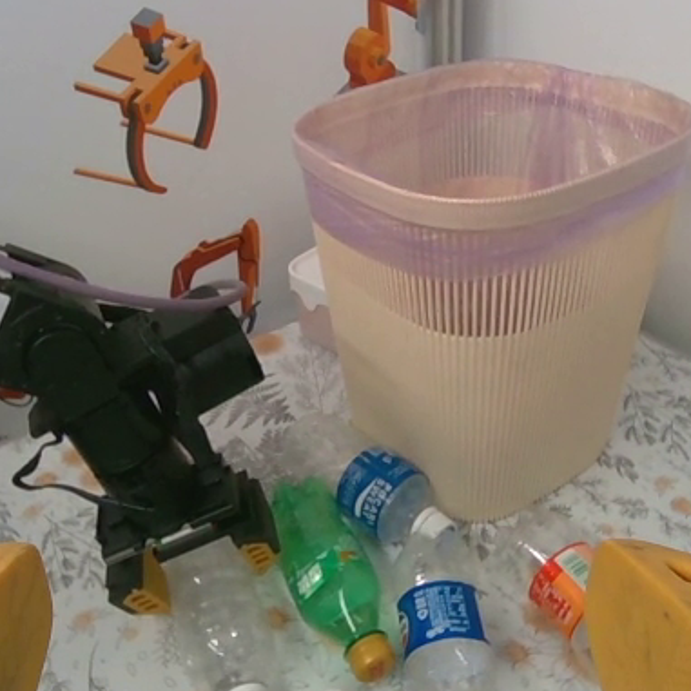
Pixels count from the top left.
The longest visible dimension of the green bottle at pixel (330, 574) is 6.4 inches.
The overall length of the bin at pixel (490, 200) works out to 13.9 inches.
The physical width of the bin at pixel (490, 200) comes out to 9.8 inches.
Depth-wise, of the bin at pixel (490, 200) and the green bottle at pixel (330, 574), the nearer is the bin.
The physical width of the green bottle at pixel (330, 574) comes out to 2.3 inches.
